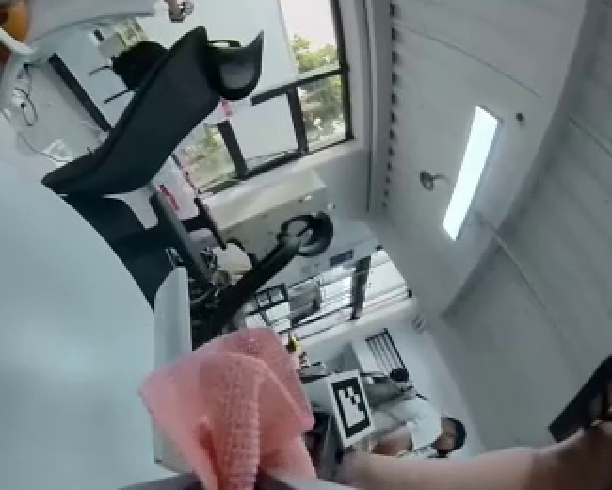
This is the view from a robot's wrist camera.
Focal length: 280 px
Which has more distance from the camera: the spot at 358,347 or the bunched pink waffle-weave cloth near 232,421? Don't guess: give "NOT_FOUND" if it isn't shown.
The spot at 358,347.
